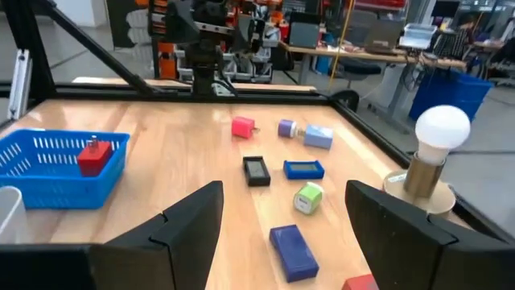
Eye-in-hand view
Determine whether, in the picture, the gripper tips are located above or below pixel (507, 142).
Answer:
The gripper tips appear below pixel (507, 142) in the picture.
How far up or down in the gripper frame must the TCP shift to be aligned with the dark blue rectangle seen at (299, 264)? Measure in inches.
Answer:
Estimate: 6.0 inches down.
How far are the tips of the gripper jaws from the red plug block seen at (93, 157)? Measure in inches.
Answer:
Distance is 11.9 inches.
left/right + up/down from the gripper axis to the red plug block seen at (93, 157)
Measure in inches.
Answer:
To line the gripper up with the red plug block seen at (93, 157) in its own frame, it should move 8.6 inches left and 2.8 inches down.
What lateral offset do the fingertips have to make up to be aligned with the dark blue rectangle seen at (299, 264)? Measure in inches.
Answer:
Roughly 1.2 inches right for the dark blue rectangle seen at (299, 264).
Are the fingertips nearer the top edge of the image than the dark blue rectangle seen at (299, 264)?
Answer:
Yes.
